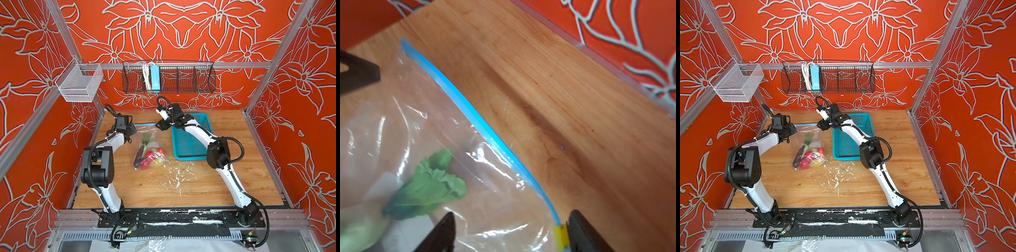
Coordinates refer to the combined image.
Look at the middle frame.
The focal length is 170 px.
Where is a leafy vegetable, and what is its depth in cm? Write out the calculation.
Pixel: (433, 183)
Endpoints: (413, 173), (432, 211)
Span in the image = sqrt((432 - 413)**2 + (211 - 173)**2) = 42 px
Real span ~ 5.0 cm
Depth = focal length * real span / span in the image = 170 * 5.0 / 42 = 20.2 cm
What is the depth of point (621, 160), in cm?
20.2
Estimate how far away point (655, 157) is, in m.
0.199
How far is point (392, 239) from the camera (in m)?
0.193
